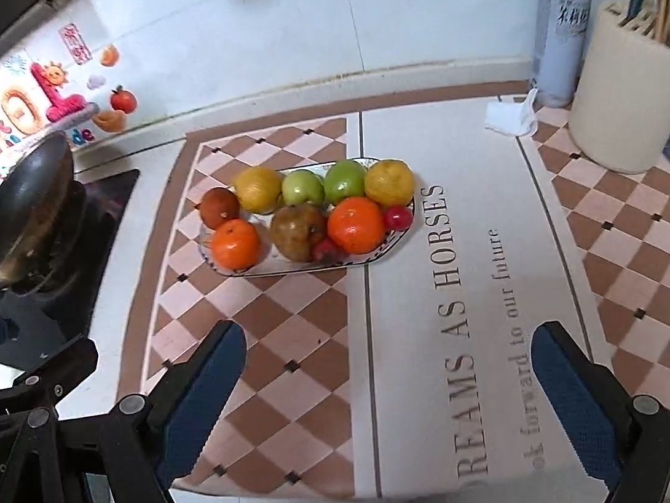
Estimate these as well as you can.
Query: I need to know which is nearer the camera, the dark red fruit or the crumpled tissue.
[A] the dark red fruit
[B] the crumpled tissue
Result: [A]
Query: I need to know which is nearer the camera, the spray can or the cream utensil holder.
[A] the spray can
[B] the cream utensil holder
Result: [B]
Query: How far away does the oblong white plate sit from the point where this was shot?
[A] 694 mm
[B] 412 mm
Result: [B]
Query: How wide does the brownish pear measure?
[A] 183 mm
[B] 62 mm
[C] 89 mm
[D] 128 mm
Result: [B]
